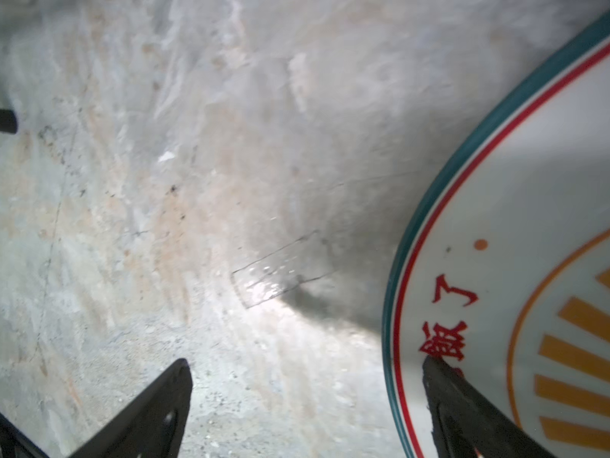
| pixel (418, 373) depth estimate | 9.7 cm |
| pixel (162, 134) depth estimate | 13.3 cm |
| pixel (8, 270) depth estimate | 22.4 cm |
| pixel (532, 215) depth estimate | 7.5 cm |
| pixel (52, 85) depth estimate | 16.2 cm |
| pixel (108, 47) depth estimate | 13.8 cm |
